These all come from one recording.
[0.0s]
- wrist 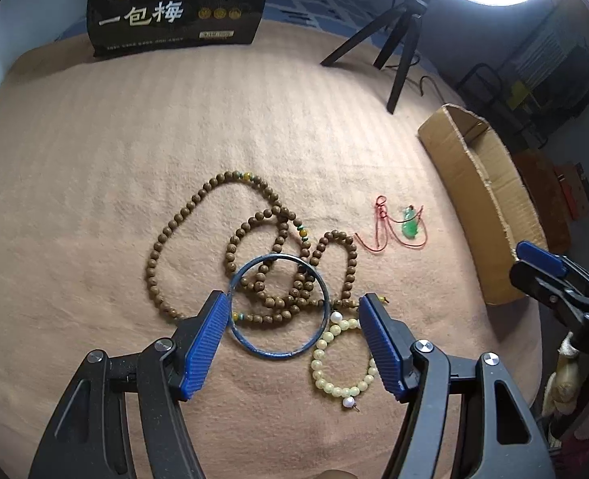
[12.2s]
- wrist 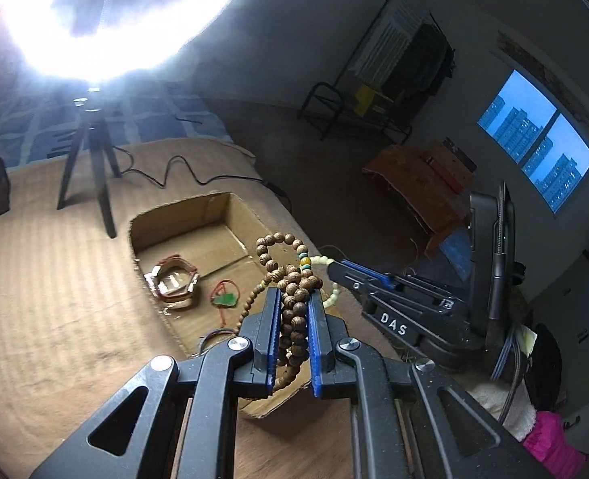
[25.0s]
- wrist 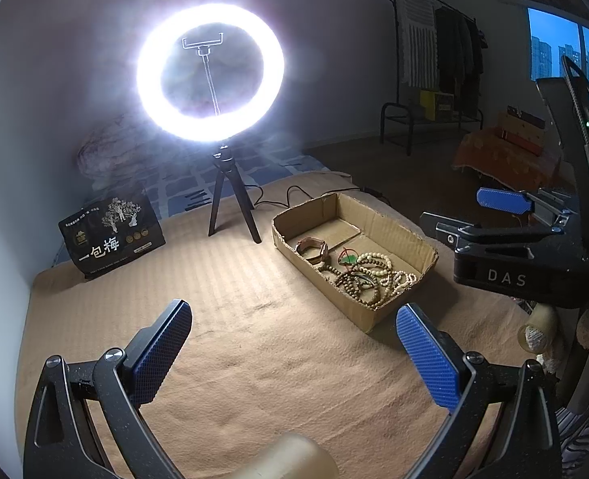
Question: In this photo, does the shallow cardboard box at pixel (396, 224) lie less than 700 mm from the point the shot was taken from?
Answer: Yes.

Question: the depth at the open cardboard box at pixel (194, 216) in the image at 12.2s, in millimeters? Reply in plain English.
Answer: The photo places the open cardboard box at pixel (194, 216) in the image at 12.2s at a depth of 335 mm.

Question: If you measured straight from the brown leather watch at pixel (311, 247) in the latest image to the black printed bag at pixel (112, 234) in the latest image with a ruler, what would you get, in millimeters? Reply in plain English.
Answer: Taking depth into account, the brown leather watch at pixel (311, 247) in the latest image and the black printed bag at pixel (112, 234) in the latest image are 435 mm apart.

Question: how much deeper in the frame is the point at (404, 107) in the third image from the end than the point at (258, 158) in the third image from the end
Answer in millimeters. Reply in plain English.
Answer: The depth offset of the point at (404, 107) in the third image from the end relative to the point at (258, 158) in the third image from the end is 116 mm.

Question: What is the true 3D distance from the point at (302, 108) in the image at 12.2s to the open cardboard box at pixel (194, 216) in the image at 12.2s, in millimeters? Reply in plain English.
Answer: A string stretched from the point at (302, 108) in the image at 12.2s to the open cardboard box at pixel (194, 216) in the image at 12.2s would measure 1762 mm.

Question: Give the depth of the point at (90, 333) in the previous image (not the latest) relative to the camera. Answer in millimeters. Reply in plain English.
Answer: The depth of the point at (90, 333) in the previous image (not the latest) is 196 mm.

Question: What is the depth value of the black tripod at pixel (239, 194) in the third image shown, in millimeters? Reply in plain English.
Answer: Along the camera's viewing axis, the black tripod at pixel (239, 194) in the third image shown is 484 mm out.

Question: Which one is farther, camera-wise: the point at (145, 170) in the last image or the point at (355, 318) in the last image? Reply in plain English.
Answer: Comparing the point at (355, 318) in the last image and the point at (145, 170) in the last image, the more distant object is the point at (145, 170) in the last image.

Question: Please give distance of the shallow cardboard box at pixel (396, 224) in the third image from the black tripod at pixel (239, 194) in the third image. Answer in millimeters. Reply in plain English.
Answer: The black tripod at pixel (239, 194) in the third image lies at a distance from the shallow cardboard box at pixel (396, 224) in the third image of about 304 mm.

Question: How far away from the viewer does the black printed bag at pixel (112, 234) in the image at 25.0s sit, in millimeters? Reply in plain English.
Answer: The camera's distance to the black printed bag at pixel (112, 234) in the image at 25.0s comes out to 440 mm.

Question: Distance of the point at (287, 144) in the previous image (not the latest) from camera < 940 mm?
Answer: No.

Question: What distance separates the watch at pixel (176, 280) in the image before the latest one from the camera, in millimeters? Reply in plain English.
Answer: The watch at pixel (176, 280) in the image before the latest one is at a depth of 286 mm.

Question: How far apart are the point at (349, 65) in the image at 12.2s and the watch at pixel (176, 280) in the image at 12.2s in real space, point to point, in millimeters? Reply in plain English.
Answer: In the real scene, the point at (349, 65) in the image at 12.2s and the watch at pixel (176, 280) in the image at 12.2s are separated by 1789 mm, point to point.

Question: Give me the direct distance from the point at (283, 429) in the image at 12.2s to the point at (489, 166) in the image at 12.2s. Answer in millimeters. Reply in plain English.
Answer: The actual distance between the point at (283, 429) in the image at 12.2s and the point at (489, 166) in the image at 12.2s is close to 3192 mm.

